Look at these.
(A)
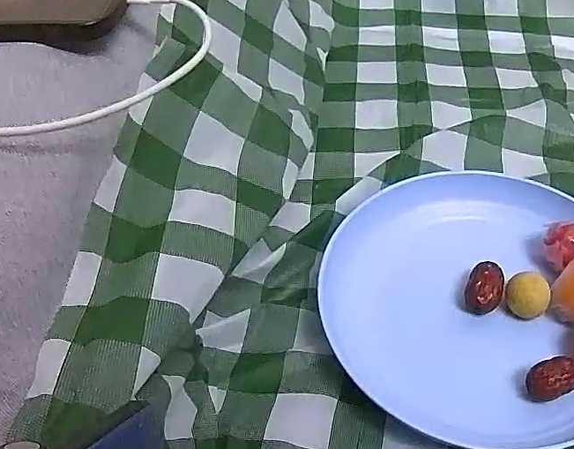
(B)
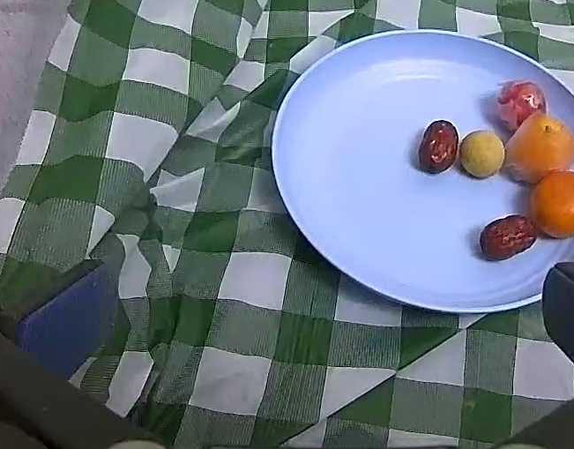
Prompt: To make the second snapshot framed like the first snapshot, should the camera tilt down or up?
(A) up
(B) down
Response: (A)

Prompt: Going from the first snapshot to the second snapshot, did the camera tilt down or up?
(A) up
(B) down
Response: (B)

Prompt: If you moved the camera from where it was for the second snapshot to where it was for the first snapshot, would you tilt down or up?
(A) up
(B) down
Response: (A)

